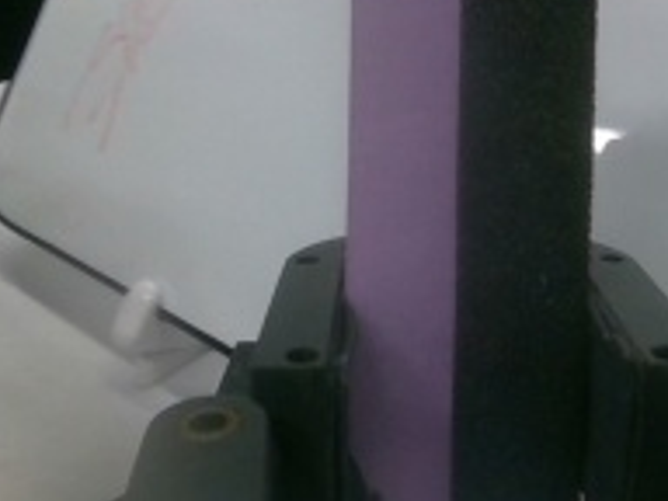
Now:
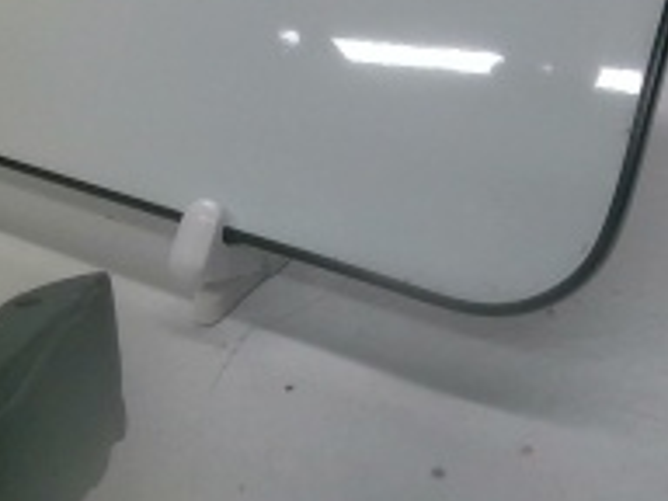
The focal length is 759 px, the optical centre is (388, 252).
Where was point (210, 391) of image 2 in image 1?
out of view
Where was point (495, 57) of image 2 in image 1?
out of view
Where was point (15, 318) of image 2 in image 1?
on the gripper
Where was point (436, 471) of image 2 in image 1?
out of view
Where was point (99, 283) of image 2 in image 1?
on the gripper
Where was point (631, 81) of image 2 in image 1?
out of view
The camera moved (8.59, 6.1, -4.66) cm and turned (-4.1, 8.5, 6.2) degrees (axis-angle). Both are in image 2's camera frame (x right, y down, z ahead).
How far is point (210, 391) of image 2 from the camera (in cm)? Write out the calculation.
Match in image 1: out of view, so can't triangulate
Depth by eye ≈ 19.8 cm
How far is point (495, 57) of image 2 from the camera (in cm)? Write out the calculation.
Match in image 1: out of view, so can't triangulate
Depth by eye ≈ 18.3 cm
